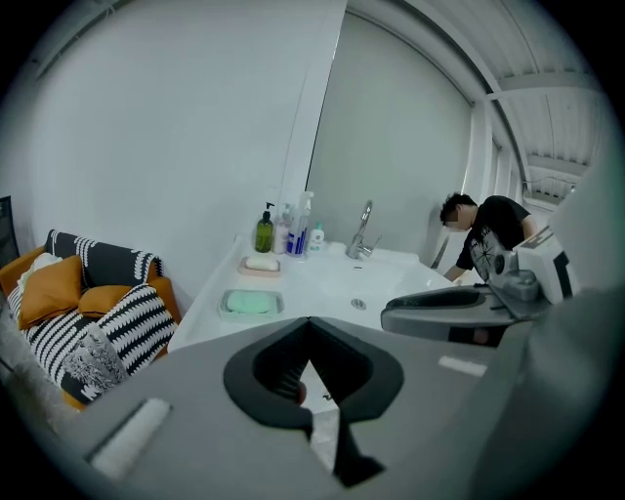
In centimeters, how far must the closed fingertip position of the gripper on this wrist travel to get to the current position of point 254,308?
19.7

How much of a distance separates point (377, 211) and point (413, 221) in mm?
397

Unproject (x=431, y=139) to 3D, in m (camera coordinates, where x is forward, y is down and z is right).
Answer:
(0.791, -0.842, 0.935)

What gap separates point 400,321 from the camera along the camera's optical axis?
0.317 feet

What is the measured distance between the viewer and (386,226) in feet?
3.117

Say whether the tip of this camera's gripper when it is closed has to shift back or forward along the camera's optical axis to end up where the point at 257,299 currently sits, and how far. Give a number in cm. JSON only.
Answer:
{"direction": "forward", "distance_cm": 16.9}

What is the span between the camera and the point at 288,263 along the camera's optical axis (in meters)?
0.517

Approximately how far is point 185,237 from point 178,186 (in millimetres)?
223

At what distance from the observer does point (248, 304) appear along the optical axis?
261mm

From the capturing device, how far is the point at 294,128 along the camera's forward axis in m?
0.481

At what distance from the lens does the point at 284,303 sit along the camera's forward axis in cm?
32.3

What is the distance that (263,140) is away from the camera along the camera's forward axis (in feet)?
1.561

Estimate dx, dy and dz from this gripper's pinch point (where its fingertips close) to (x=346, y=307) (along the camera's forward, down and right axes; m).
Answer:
(0.436, 0.181, 0.132)

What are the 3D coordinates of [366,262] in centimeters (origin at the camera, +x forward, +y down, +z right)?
(64.5, 6.7, 25.7)

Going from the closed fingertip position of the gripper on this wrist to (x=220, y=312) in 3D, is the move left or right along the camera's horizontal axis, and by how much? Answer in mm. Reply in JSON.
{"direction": "left", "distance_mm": 168}

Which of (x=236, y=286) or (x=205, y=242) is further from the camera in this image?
(x=205, y=242)

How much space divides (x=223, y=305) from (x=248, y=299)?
0.050 metres

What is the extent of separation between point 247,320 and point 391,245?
1.083m

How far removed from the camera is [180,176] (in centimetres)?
44.6

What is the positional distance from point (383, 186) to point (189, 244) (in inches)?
43.37

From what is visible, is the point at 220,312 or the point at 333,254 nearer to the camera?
the point at 220,312

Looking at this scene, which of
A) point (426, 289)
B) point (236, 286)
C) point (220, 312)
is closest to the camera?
point (220, 312)

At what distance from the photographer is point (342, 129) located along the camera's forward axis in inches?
26.13

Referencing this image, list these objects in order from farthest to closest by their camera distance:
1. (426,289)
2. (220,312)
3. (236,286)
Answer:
1. (426,289)
2. (236,286)
3. (220,312)

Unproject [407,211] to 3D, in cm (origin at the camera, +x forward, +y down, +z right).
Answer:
(95.9, -26.9, 72.0)

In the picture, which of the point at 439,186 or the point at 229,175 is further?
the point at 439,186

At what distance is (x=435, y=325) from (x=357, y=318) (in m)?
0.486
